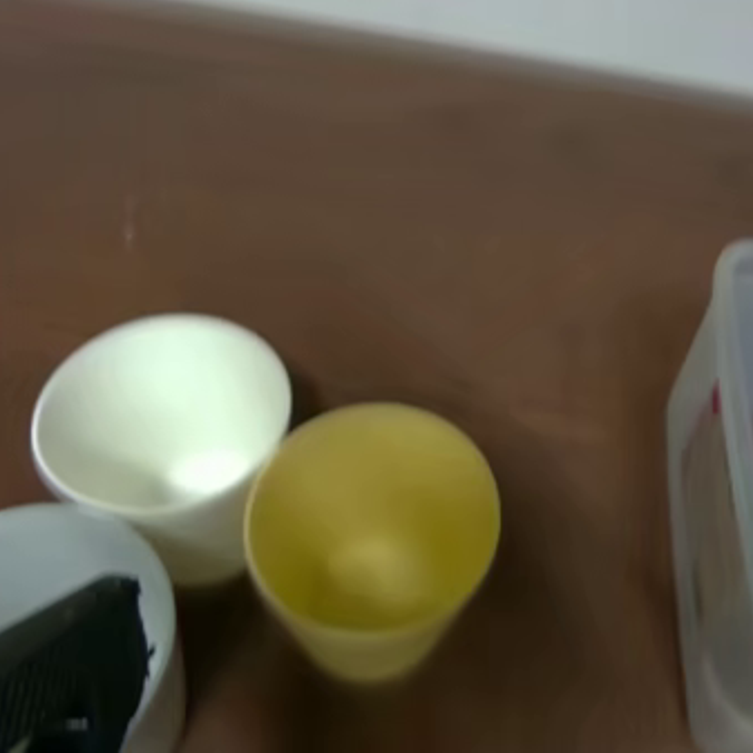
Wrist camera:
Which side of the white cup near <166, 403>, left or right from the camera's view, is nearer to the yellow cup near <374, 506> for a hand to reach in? Right
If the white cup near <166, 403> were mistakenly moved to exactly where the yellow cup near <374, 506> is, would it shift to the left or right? Right
